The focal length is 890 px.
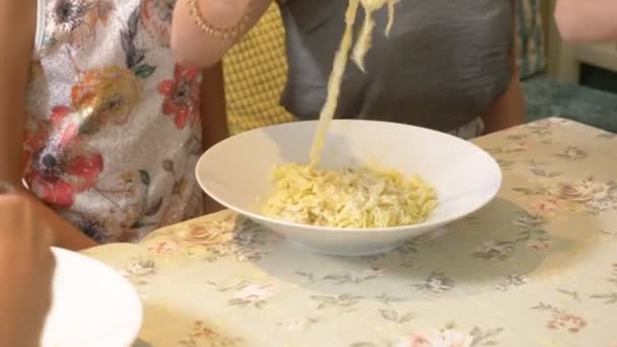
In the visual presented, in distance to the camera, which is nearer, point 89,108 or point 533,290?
point 533,290

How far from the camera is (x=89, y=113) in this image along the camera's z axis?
1.20m

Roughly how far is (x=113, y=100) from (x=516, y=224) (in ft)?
1.86

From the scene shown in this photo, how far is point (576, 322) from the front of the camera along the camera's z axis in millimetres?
802

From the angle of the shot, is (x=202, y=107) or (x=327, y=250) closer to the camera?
(x=327, y=250)

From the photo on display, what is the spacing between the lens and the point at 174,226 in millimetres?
992

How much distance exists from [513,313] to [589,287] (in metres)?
0.10

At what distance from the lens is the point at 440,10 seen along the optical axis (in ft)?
4.16

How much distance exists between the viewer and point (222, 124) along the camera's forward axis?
1.40 m

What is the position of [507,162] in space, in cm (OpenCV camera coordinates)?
(26, -1, 117)

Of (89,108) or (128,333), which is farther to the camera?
(89,108)

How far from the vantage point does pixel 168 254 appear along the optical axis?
93 cm

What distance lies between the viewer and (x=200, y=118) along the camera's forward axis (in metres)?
1.38

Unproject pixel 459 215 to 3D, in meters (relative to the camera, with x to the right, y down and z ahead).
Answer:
(0.15, 0.04, 0.88)

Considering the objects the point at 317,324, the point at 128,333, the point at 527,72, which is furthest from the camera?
the point at 527,72

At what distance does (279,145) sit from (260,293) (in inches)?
10.3

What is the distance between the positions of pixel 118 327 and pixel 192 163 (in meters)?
0.68

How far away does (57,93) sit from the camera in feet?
3.91

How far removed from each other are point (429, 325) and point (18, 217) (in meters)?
0.38

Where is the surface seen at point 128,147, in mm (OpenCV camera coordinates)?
(-252, -36, 1244)

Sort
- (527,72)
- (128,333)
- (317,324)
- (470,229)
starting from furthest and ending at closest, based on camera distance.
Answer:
(527,72) → (470,229) → (317,324) → (128,333)

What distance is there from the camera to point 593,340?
0.77 meters

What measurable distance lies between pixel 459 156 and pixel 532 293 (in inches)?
9.7
